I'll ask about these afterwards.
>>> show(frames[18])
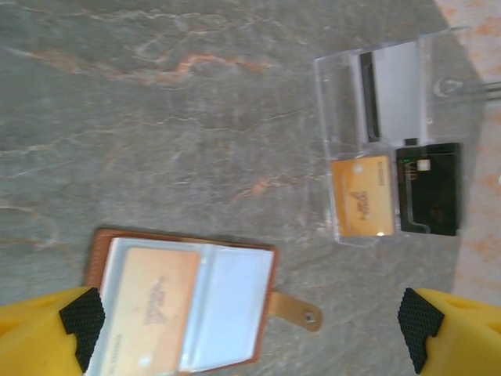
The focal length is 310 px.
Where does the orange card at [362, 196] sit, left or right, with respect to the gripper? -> Right.
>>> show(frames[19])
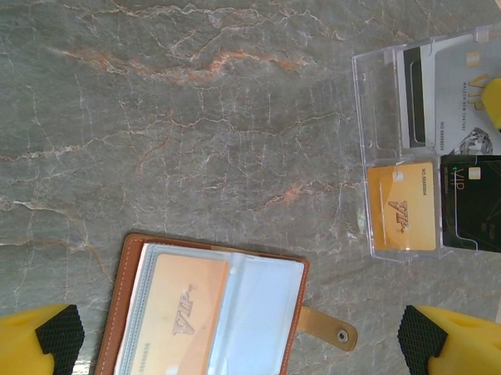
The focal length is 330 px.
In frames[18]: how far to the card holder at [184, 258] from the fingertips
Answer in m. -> 0.133 meters.
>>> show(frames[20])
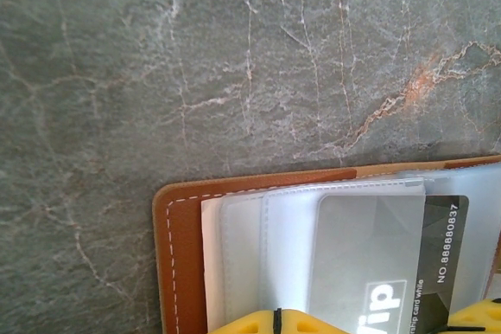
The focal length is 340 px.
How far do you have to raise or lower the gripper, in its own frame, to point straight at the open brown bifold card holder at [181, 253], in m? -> 0.027 meters up.
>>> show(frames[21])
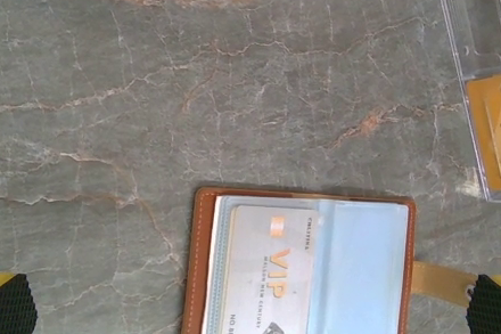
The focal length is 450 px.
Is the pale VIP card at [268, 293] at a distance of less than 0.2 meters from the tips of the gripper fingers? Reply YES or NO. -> YES.
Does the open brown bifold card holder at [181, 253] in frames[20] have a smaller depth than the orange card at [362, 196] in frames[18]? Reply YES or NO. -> YES.
